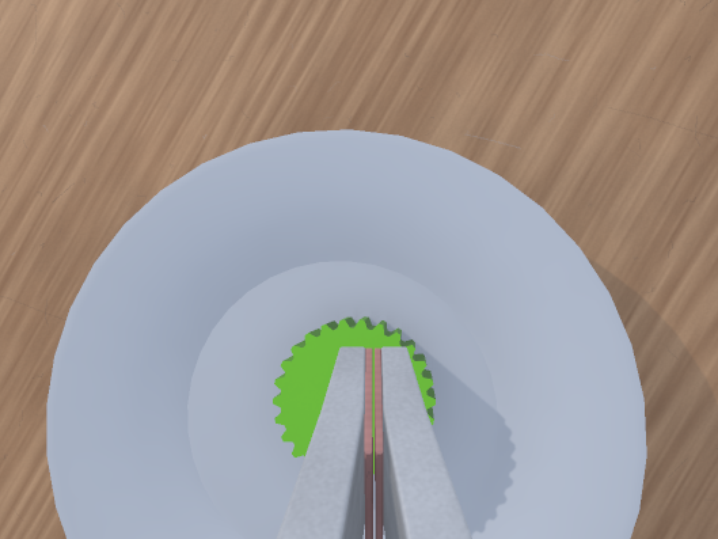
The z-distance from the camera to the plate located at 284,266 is 7 in.
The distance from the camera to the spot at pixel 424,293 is 7 in.
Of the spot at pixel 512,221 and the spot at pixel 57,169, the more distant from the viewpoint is the spot at pixel 57,169.
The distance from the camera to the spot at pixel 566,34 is 7 in.
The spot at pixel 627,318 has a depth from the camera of 7 in.
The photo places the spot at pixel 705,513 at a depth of 7 in.
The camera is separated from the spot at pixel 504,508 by 7 in.
